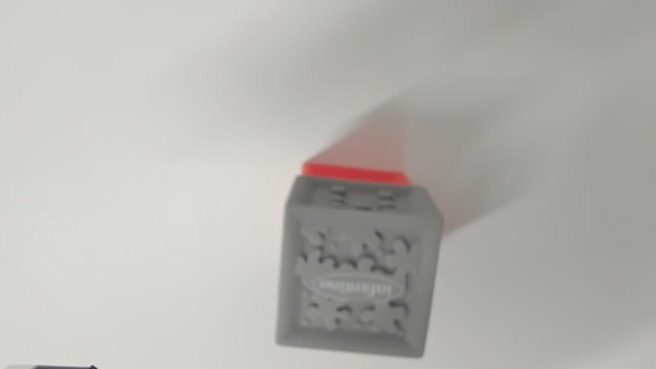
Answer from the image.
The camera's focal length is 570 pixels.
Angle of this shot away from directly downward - 12°
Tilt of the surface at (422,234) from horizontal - 5°
